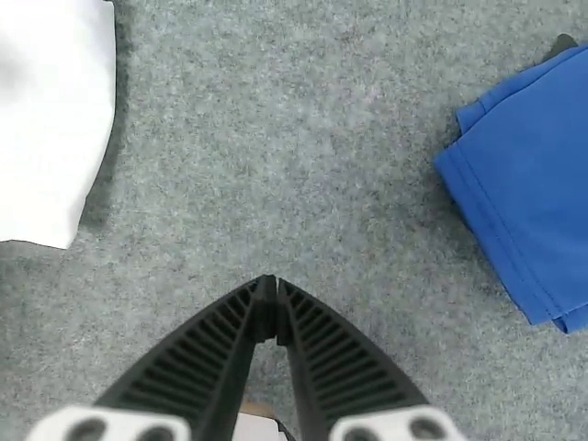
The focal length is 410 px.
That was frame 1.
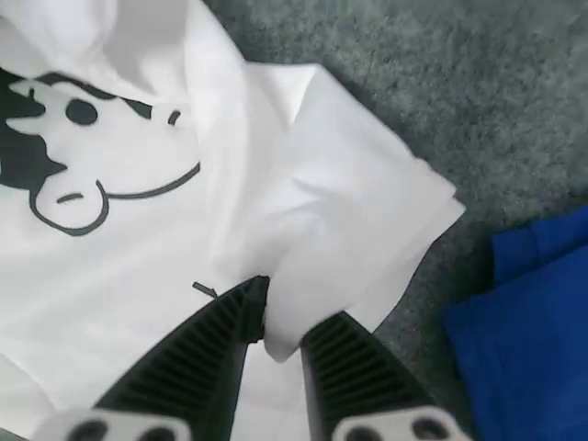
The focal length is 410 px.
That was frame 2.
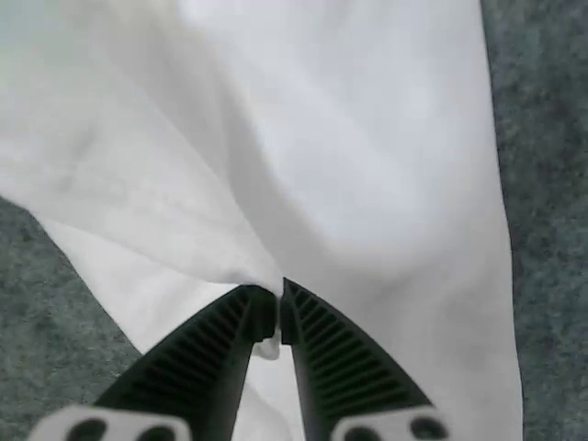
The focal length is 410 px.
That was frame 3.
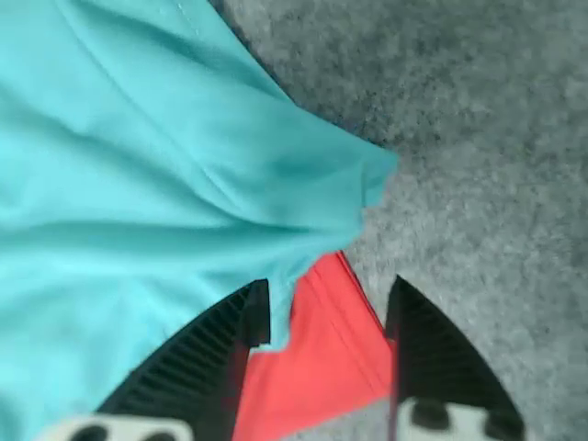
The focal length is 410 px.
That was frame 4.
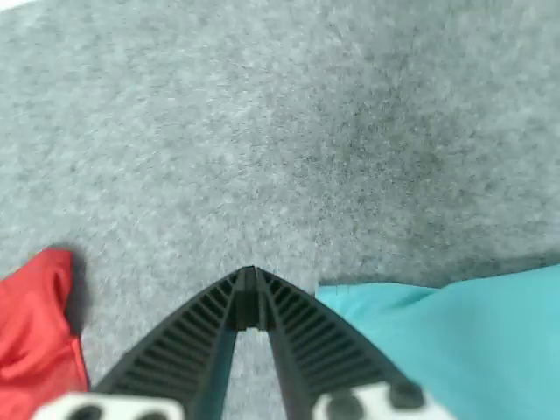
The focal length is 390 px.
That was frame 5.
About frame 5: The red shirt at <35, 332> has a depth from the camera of 0.229 m.
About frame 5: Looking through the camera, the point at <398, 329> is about 0.221 m away.
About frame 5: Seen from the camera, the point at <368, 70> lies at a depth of 0.236 m.
